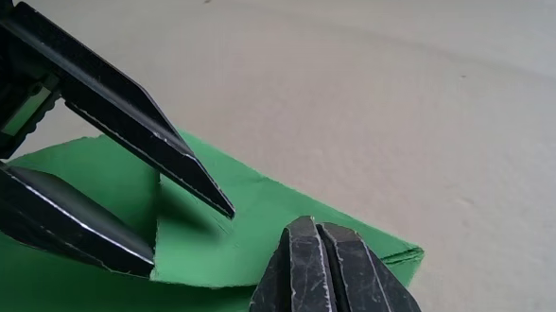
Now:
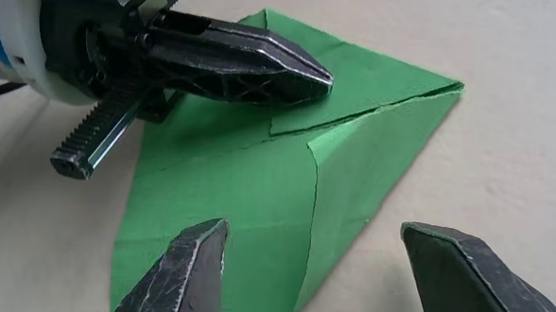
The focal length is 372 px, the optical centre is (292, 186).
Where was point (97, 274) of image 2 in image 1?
out of view
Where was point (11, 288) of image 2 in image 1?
out of view
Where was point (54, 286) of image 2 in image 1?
out of view
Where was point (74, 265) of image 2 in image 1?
out of view
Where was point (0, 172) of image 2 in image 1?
out of view
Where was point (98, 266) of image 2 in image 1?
out of view
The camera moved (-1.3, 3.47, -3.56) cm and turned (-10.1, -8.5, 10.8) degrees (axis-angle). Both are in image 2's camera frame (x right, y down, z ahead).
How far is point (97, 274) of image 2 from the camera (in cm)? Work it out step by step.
Same point in image 1: out of view, so can't triangulate
Estimated depth ≈ 15.6 cm
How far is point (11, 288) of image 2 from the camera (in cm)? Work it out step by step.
Same point in image 1: out of view, so can't triangulate
Estimated depth ≈ 17.0 cm
